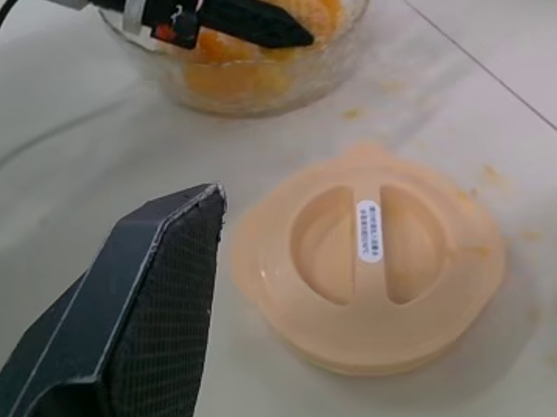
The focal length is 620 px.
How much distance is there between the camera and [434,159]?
0.385 m

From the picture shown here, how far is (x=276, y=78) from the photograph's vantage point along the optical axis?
0.398 meters

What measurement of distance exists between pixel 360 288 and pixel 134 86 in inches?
9.20

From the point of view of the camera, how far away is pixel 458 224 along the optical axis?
1.056 ft

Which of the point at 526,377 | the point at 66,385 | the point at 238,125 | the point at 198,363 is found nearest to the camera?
the point at 66,385

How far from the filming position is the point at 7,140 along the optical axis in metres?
0.411

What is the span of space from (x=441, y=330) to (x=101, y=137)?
0.810 feet

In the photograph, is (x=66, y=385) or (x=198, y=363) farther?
(x=198, y=363)

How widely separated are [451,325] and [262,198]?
0.136 metres

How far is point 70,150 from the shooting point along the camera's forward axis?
0.402 m

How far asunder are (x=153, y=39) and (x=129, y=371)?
0.366 meters

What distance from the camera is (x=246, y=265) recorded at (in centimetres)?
31.8

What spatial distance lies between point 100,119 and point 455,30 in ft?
0.917

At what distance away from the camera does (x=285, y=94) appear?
412 mm

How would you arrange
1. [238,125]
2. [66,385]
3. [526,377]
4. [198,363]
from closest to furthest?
[66,385], [198,363], [526,377], [238,125]

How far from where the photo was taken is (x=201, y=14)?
36.6 cm

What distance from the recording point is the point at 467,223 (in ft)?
1.062

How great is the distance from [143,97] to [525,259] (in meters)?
0.271

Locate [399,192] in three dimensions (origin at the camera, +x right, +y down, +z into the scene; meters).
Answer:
(0.068, -0.009, 0.339)

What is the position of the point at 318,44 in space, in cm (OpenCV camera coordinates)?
(2.6, -10.8, 39.8)

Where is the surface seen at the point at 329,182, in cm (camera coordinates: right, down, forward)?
(2.9, -1.5, 34.2)

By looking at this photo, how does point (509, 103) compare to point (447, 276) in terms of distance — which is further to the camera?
point (509, 103)
